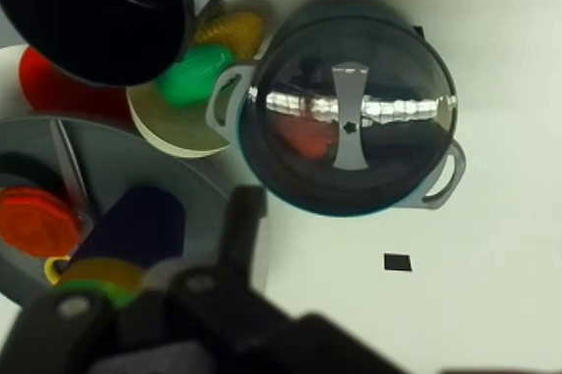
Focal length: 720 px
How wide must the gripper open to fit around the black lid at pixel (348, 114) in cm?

11.2 cm

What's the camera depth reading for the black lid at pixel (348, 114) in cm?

38.1 cm

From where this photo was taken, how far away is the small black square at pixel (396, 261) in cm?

57.7 cm

